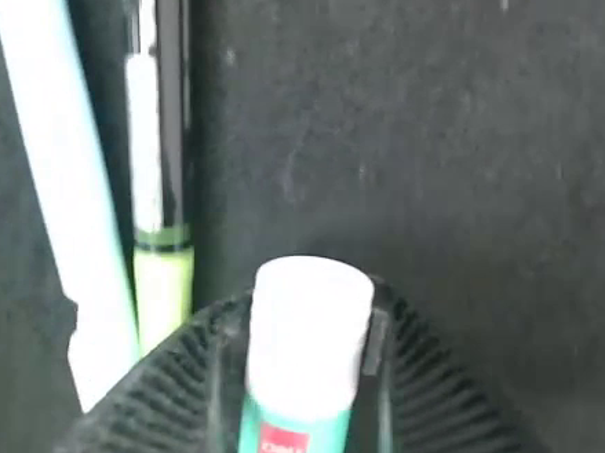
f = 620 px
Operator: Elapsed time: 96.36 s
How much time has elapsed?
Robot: 96.36 seconds have elapsed.
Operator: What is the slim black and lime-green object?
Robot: It looks like a pen or marker.
Operator: depth from camera for the point at (305, 388)
Robot: 11.4cm.
Operator: depth from camera for the point located at (48, 138)
Robot: Roughly 11.4cm from the viewpoint.
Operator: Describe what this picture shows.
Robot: A close-up view of a dark surface with a white-capped teal tube between ribbed black gripper fingers, next to a black and lime-green pen and a pale blue-white object.
Operator: The glue stick located at (303, 365) from the point at (305, 388), distance?
Robot: Around 0.5cm, point to point.
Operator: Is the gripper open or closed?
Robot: The gripper looks closed around the white-capped tube.
Operator: Report the depth value at the green-and-black pen located at (159, 110).
Robot: 11.2cm.
